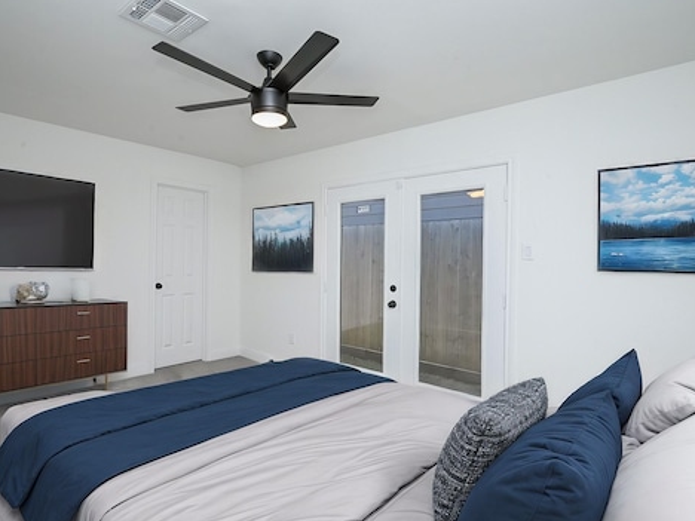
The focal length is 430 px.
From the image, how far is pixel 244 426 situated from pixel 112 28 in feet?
7.41

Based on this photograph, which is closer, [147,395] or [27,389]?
[147,395]

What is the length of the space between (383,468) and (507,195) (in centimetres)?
273

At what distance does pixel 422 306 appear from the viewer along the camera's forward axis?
157 inches

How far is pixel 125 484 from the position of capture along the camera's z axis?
1210mm

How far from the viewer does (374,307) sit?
4336mm

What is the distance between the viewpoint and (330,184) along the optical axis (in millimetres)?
4652

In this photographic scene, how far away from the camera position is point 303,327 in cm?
490

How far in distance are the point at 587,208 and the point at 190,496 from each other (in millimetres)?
3088

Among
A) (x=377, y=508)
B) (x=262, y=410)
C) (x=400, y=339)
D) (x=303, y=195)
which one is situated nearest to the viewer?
(x=377, y=508)

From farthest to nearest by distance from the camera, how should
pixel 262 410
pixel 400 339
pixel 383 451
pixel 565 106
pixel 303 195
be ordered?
1. pixel 303 195
2. pixel 400 339
3. pixel 565 106
4. pixel 262 410
5. pixel 383 451

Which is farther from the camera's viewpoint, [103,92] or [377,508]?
[103,92]

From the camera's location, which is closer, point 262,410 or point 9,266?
point 262,410

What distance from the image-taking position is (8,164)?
3.76 metres

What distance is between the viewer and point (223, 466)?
1.32 meters

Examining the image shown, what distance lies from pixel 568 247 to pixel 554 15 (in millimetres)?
1590

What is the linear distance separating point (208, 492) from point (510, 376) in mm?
2811

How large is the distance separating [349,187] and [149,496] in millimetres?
3708

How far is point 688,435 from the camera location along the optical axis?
1.00 meters

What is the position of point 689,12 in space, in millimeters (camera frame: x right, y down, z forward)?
(1742, -1261, 2246)

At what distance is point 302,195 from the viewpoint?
195 inches

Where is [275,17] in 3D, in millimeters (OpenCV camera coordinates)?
(-382, -1282, 2292)

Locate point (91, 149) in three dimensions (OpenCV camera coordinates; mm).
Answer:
(-2560, -1108, 4274)
